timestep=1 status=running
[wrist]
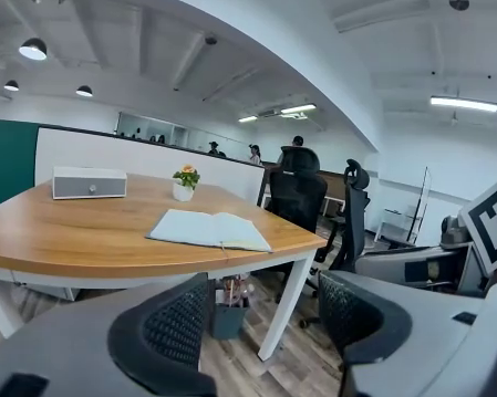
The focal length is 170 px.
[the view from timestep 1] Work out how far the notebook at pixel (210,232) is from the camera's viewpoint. 43.8 cm
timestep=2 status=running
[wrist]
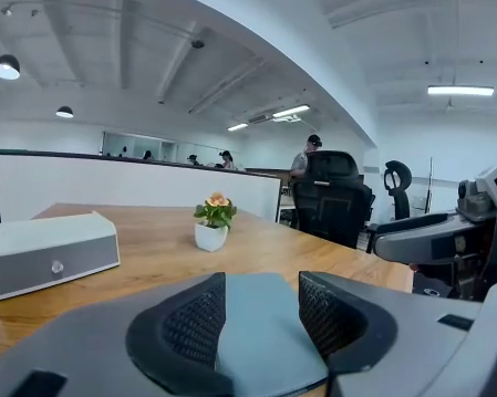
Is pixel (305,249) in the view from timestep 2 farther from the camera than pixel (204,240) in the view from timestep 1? Yes
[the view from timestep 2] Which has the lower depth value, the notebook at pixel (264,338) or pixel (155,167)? The notebook at pixel (264,338)
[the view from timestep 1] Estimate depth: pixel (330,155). 445.4 cm
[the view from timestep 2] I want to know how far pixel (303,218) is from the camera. 109.9 cm
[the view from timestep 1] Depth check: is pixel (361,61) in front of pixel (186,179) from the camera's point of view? No
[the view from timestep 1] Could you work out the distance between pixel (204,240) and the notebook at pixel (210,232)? 5.4 cm
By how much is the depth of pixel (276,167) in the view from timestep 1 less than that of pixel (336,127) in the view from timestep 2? 293.3 cm
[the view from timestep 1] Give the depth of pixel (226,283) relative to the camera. 89.2 cm
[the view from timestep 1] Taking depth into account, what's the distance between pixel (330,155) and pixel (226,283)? 470.1 cm
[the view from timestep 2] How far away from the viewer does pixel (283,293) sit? 27.4 cm
